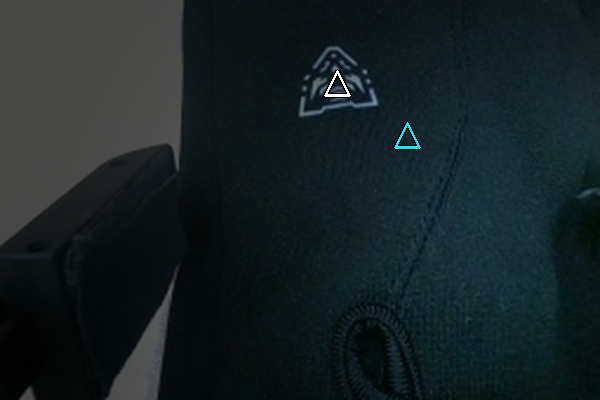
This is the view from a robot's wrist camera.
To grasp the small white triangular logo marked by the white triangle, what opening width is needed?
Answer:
It measures about 13 millimetres.
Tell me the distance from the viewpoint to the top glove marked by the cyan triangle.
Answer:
About 100 millimetres.
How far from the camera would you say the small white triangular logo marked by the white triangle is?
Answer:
Looks like 104 millimetres.
